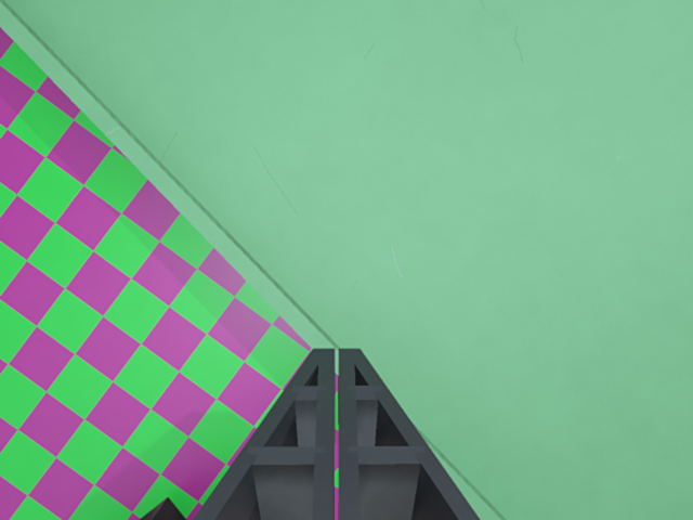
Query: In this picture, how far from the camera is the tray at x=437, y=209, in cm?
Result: 14.5 centimetres
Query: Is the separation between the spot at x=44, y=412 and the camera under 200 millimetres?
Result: Yes
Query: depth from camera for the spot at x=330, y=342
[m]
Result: 0.136 metres
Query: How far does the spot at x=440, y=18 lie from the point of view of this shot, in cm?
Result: 14.5 centimetres
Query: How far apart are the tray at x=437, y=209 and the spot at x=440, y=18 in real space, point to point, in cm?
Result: 5.0 centimetres
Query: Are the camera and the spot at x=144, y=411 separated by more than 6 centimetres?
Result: Yes
